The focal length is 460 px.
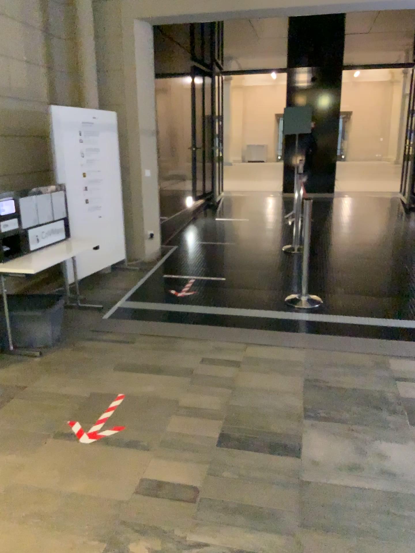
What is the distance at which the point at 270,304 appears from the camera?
458cm

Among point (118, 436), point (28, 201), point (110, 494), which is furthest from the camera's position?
point (28, 201)

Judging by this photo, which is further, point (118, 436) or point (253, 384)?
point (253, 384)

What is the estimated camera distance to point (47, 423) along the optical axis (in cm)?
268

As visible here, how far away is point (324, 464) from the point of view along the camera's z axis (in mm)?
2320

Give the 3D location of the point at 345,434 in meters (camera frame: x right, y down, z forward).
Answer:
(0.77, 0.90, 2.56)

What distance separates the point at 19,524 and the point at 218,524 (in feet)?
2.77

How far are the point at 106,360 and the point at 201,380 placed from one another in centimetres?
77

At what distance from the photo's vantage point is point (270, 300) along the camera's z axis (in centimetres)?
473

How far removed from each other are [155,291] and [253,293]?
3.36ft

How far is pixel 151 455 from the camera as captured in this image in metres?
2.39

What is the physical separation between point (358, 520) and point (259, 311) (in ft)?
8.00

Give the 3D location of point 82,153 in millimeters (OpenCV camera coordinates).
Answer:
(-1281, -1205, 4766)

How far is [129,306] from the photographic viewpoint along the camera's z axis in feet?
14.7

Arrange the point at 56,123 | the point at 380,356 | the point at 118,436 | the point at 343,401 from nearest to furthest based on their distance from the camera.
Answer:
the point at 118,436, the point at 343,401, the point at 380,356, the point at 56,123

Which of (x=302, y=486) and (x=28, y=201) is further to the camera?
(x=28, y=201)

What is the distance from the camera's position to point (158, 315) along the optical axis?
429cm

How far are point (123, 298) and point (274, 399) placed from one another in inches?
88.6

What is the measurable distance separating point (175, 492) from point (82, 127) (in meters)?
3.77

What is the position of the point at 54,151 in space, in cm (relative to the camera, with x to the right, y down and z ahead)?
(-149, -116, 452)

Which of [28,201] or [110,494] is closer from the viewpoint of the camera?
[110,494]

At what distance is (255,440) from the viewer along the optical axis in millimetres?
2512

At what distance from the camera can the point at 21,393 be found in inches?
119
